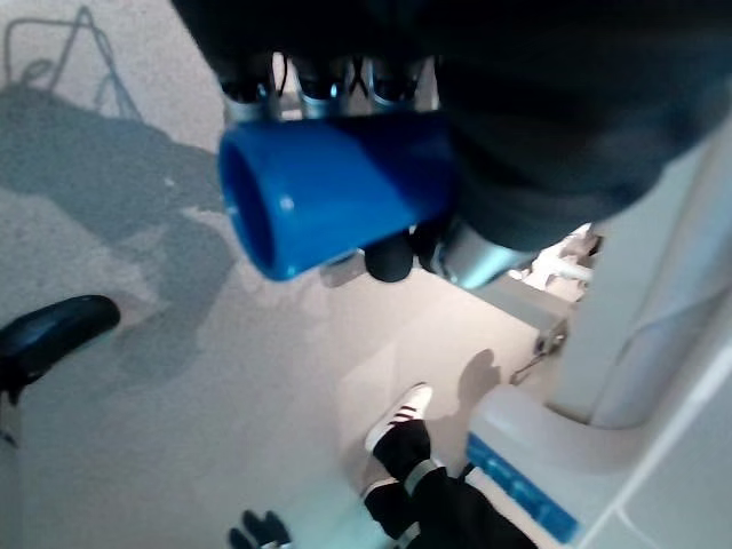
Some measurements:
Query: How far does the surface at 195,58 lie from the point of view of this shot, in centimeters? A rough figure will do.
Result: 44 cm
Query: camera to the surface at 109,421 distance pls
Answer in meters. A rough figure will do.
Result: 0.56 m
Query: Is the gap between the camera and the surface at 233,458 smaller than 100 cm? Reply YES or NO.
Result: YES
